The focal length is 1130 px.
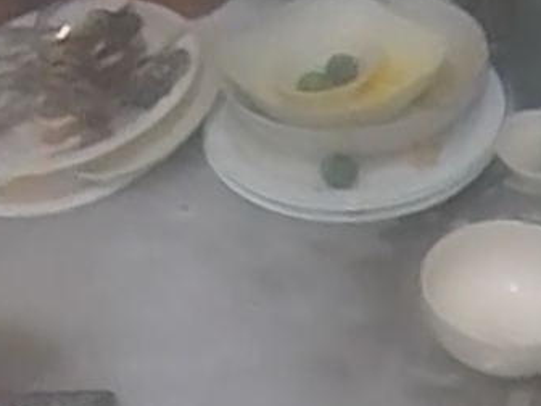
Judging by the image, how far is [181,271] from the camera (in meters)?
0.827

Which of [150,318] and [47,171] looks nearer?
[150,318]

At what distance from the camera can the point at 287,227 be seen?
845 millimetres

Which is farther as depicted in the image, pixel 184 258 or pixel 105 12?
pixel 105 12

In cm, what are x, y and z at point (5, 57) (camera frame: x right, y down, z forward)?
(-22.9, -12.6, 96.7)

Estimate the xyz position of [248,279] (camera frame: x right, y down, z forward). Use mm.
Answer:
(-16, 55, 817)

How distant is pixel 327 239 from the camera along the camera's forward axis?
0.832 m

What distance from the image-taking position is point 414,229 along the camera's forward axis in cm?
84.4

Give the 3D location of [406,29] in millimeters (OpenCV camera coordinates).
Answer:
(113, -144, 938)

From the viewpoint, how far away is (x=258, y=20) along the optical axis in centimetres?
100.2

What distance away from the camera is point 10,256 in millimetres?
842

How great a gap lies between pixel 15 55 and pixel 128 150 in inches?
6.38

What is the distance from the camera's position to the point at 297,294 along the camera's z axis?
799 millimetres

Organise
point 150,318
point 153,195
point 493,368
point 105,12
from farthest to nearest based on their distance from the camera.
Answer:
1. point 105,12
2. point 153,195
3. point 150,318
4. point 493,368

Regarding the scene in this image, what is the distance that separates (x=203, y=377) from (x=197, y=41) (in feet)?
1.053

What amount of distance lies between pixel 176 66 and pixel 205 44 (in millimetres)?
33

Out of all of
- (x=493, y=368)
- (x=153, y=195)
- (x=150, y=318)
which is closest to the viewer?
(x=493, y=368)

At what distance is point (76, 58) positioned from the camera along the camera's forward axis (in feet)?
3.116

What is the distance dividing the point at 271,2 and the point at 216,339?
370 mm

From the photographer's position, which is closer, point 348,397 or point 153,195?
point 348,397

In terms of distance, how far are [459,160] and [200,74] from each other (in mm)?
215

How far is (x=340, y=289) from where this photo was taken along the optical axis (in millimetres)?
798

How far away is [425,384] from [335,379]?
0.058 m
